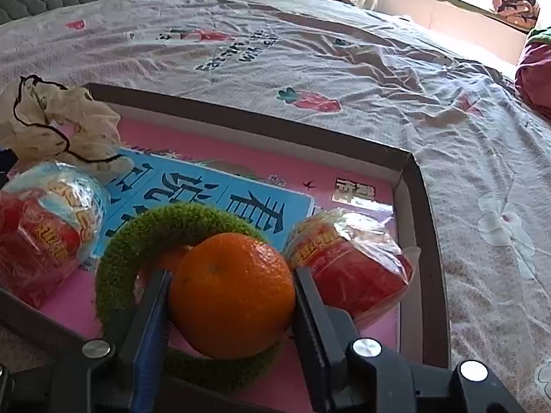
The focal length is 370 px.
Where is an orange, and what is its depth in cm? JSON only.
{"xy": [231, 301], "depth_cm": 9.6}
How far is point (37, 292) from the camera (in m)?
0.14
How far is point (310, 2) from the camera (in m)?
1.34
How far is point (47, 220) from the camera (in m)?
0.14
